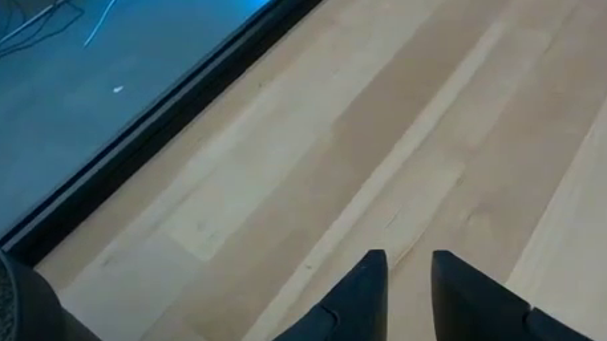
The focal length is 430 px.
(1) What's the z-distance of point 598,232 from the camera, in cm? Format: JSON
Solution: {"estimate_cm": 19.1}
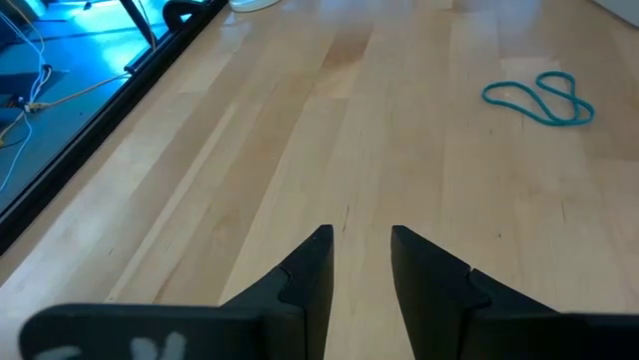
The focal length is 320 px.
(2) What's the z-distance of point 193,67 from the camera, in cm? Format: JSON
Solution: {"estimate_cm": 45.1}
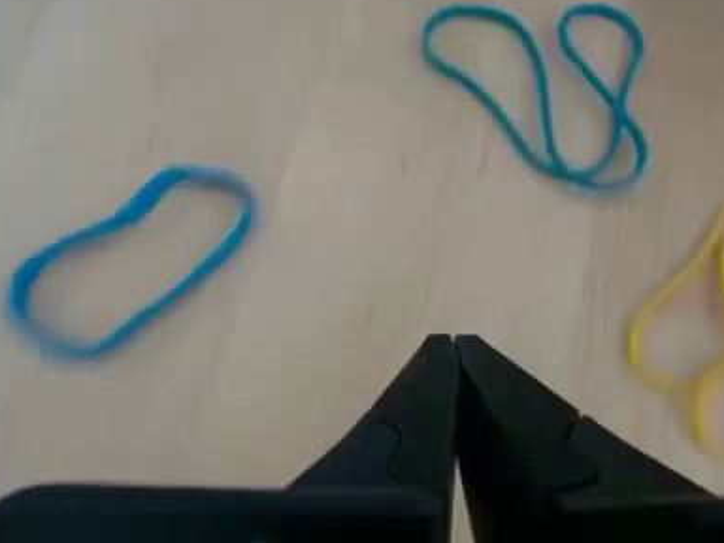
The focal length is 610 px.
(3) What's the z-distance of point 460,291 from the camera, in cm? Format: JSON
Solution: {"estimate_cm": 17.3}
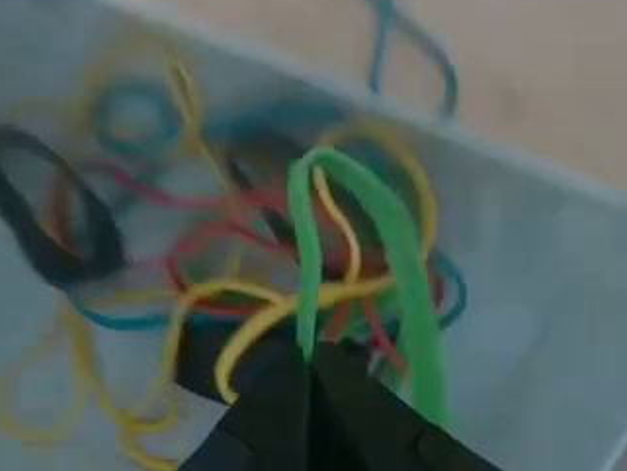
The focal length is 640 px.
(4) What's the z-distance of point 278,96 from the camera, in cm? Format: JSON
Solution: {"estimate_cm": 17.4}
